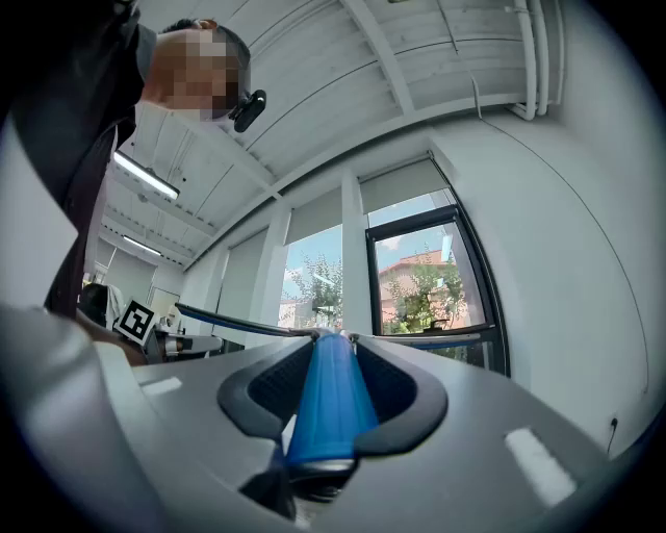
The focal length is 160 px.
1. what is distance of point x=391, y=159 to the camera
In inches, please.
Point x=391, y=159 sits about 50.9in away.
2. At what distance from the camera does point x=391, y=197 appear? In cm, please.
The depth is 121.2cm.
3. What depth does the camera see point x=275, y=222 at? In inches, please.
67.6in or so.
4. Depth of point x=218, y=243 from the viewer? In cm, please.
Depth: 280.8cm.
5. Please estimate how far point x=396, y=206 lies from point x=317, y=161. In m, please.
It's about 0.924m.
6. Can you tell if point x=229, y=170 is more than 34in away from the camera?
Yes
